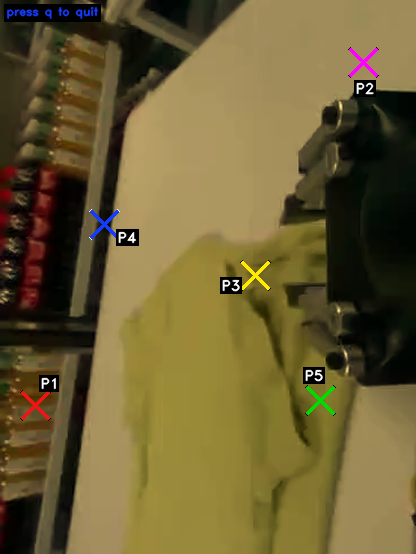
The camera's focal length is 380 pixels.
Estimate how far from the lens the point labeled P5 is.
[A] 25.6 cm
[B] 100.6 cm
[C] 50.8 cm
A
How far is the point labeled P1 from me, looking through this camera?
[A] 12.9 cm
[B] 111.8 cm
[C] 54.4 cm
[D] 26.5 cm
B
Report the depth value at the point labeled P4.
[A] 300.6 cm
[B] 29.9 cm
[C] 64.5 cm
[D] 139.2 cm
D
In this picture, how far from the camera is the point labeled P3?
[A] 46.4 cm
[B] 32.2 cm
B
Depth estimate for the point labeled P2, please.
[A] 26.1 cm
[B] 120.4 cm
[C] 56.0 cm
A
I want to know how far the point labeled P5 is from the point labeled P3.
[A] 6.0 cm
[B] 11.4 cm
B
